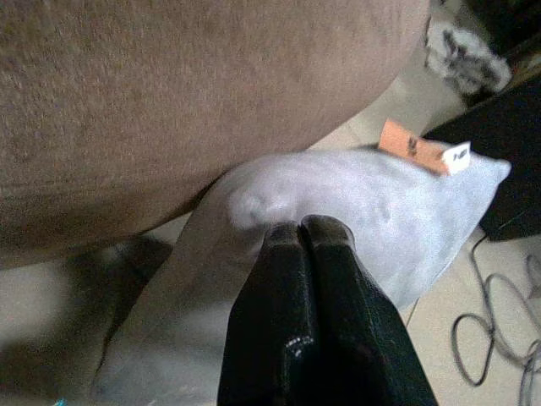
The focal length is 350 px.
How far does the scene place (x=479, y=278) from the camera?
91.6 cm

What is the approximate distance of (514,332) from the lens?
93.9 centimetres

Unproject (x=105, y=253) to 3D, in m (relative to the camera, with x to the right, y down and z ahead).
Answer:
(-0.211, 0.064, 0.444)

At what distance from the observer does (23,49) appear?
10.7 centimetres

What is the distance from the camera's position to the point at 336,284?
0.213 ft

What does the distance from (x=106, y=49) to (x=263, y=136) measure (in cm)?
7.9

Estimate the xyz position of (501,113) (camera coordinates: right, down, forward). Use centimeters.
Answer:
(55.7, -21.5, 83.2)

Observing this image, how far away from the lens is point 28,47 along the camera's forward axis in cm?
10.8

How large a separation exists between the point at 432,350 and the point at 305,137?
711mm

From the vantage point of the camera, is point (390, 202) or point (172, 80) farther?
point (390, 202)

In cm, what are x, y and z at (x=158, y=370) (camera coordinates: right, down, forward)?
(-9.2, 13.8, 28.5)

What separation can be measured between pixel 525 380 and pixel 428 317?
0.405 meters

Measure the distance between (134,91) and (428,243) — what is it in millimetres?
170

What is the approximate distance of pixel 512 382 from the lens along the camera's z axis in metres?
0.867

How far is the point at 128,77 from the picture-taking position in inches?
4.97

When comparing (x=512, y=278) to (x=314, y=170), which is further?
(x=512, y=278)

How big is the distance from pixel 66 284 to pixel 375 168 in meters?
0.387

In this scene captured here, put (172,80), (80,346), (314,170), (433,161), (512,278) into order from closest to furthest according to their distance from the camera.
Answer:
1. (172,80)
2. (314,170)
3. (433,161)
4. (80,346)
5. (512,278)

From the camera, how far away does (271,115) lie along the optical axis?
172mm

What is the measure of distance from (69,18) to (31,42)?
0.047 feet

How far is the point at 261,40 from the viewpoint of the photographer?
15.9cm

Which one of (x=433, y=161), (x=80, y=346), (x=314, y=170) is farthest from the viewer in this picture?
(x=80, y=346)

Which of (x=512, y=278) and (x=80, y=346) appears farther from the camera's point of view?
(x=512, y=278)
